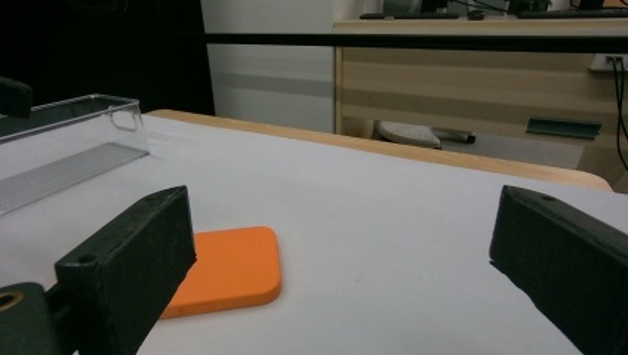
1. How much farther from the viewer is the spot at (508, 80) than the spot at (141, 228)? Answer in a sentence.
The spot at (508, 80) sits 3.8 ft further back.
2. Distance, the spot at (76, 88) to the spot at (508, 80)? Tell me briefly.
~5.0 ft
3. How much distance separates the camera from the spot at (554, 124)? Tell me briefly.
Depth: 4.0 ft.
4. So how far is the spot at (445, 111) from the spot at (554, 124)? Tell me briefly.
roughly 1.3 ft
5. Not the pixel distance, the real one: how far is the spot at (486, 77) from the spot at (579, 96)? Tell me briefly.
Looks like 1.0 ft.
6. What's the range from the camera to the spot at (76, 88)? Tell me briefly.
Looks like 3.4 ft.
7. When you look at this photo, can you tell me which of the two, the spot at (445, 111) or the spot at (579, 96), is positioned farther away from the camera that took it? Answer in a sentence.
I think the spot at (445, 111).
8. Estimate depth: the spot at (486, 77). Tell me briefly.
Depth: 4.1 ft.
